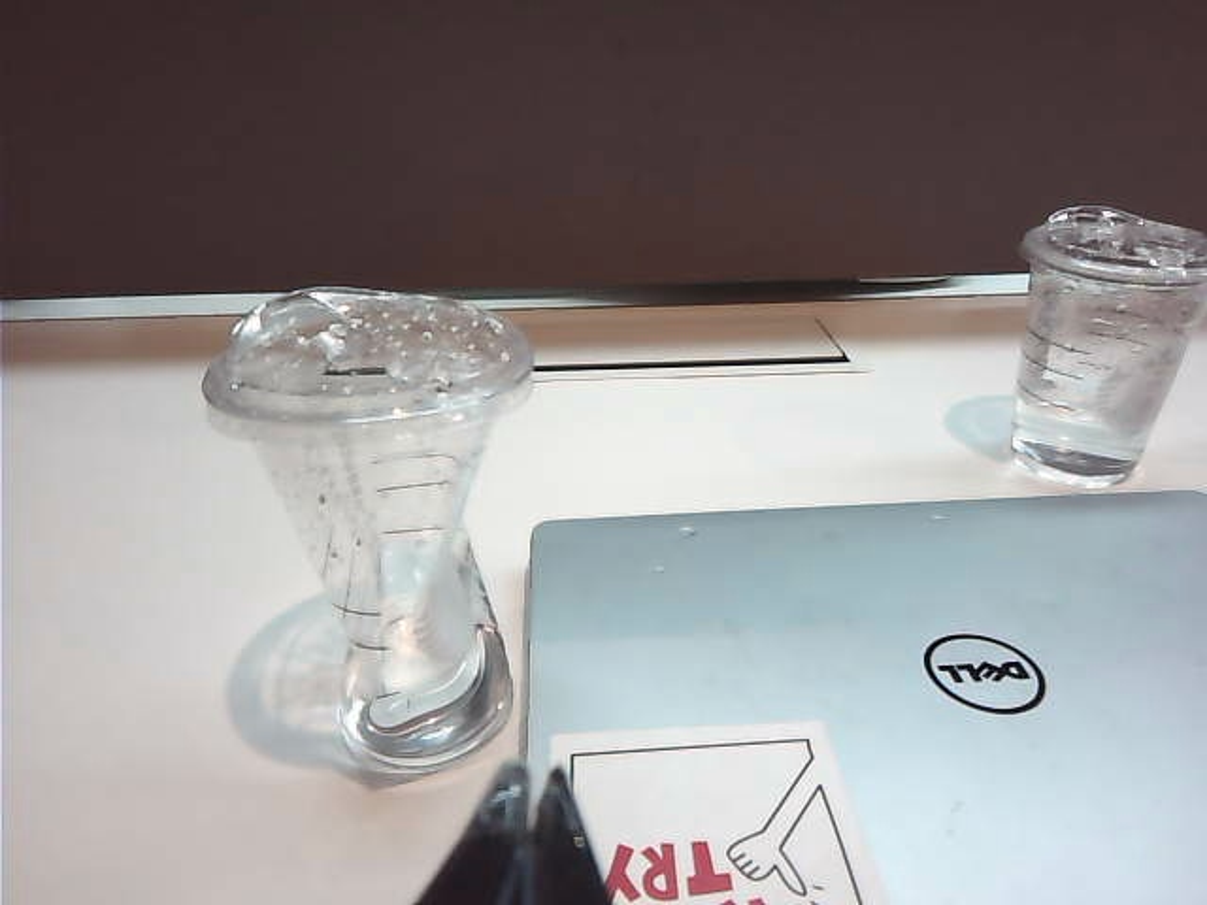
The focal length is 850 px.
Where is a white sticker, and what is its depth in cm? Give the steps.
Position in the image: (727, 815)
Edge pixels: (587, 825), (852, 812)
Span in pixels = √((852 − 587)² + (825 − 812)²) = 265 px
Physical span ≈ 8.0 cm
Distance = focal length × physical span ÷ span in pixels = 850 × 8.0 ÷ 265 = 25.7 cm
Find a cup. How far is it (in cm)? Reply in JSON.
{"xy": [1117, 306], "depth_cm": 41.3}
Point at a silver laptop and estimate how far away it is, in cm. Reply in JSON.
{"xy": [1000, 655], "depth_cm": 31.9}
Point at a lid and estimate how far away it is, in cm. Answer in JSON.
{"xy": [321, 357], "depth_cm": 23.6}
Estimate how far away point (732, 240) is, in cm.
70.9
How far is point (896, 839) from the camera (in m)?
0.25
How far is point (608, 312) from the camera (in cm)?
72.4
